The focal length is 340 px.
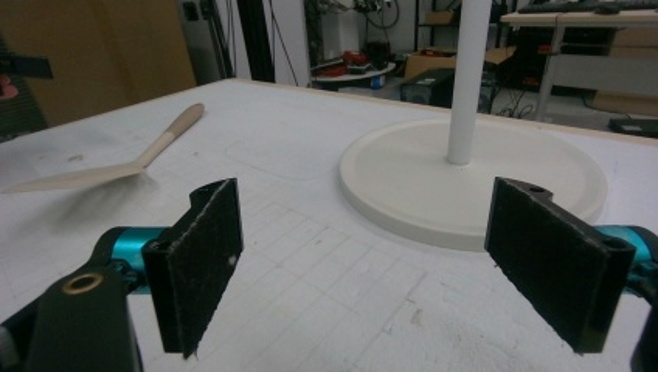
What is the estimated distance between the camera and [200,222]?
7.6 centimetres

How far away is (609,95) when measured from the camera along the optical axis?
195.4cm

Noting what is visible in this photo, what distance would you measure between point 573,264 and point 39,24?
199.9 cm

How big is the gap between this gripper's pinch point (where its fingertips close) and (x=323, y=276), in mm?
104

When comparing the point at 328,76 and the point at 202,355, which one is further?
the point at 328,76

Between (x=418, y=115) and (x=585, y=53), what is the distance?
187.7cm

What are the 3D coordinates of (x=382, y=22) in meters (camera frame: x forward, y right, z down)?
(3.303, 0.527, -1.603)

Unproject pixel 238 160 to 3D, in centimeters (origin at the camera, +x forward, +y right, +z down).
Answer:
(35.9, -9.6, -2.7)

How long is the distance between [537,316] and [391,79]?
3.215 m

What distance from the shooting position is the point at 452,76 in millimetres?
1757

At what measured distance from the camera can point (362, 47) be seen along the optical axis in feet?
11.007

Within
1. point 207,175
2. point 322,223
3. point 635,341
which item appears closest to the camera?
point 635,341

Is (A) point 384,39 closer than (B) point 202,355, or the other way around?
(B) point 202,355

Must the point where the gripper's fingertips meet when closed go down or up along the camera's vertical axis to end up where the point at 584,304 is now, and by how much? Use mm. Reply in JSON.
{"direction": "down", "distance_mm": 17}

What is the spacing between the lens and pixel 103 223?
0.895 feet

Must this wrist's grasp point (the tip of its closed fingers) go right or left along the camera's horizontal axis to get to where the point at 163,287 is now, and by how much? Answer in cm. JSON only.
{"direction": "left", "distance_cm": 4.0}

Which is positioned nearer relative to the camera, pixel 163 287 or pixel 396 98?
pixel 163 287

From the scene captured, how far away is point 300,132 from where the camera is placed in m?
0.412

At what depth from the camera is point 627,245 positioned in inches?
2.38

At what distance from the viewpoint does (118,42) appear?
5.360 feet

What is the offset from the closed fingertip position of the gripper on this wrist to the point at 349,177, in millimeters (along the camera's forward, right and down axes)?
(167, 9, -13)

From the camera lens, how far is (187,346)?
0.068m

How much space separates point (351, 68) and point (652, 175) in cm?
285.8

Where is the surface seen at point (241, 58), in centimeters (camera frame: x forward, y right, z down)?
(154.2, -40.1, -58.4)

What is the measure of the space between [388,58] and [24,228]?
3.337 m

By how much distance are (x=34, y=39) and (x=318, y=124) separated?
168.9cm

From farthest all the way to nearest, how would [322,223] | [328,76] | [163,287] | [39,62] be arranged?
[328,76] > [39,62] > [322,223] > [163,287]
